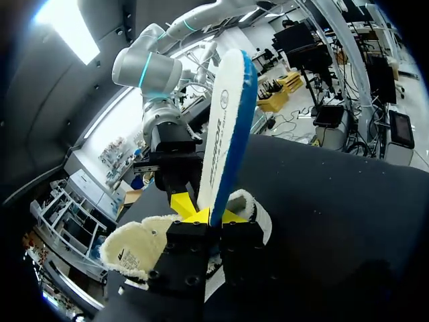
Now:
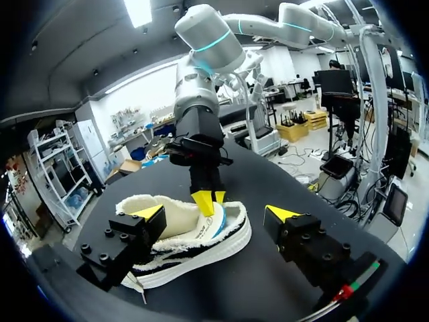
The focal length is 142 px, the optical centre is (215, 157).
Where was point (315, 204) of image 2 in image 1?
[329, 156]
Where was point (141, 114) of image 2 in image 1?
[125, 144]
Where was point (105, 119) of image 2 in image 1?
[94, 162]
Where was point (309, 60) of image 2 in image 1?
[263, 30]
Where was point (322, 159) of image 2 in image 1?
[312, 115]
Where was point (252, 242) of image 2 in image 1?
[275, 229]
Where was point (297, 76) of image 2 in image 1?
[258, 49]
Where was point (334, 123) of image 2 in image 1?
[309, 78]
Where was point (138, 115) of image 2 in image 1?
[123, 146]
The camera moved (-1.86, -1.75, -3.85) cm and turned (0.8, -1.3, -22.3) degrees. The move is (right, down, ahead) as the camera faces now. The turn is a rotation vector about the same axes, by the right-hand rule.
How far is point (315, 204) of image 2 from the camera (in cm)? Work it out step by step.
Same point in image 1: (329, 156)
Lens distortion: too large to triangulate
Estimated depth ≈ 19.1 cm
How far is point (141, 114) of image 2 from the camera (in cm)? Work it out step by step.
Same point in image 1: (125, 144)
Lens distortion: too large to triangulate
Estimated depth ≈ 410.3 cm
